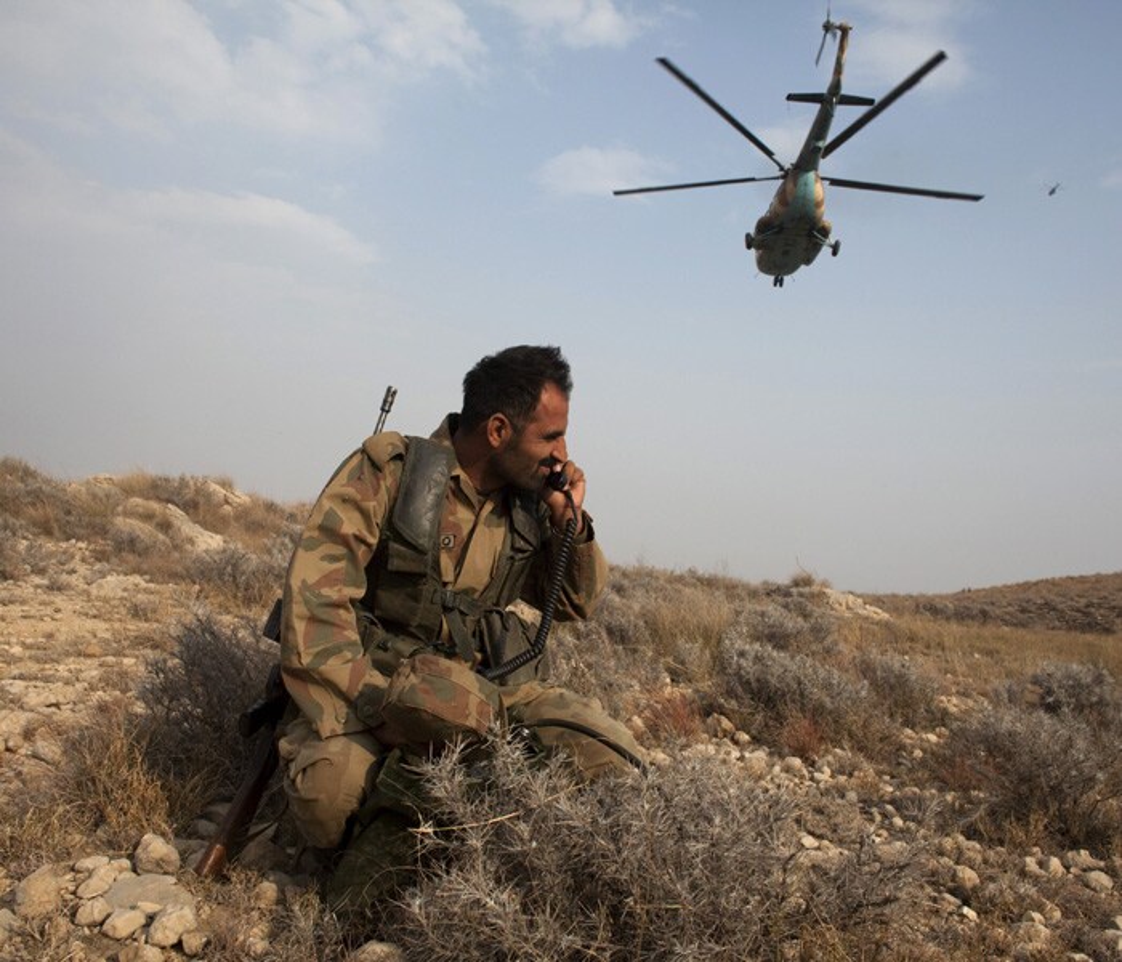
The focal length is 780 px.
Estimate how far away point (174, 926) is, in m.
2.252
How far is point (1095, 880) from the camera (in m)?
3.268
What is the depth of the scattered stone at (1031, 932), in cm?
275.0
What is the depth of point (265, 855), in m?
2.787
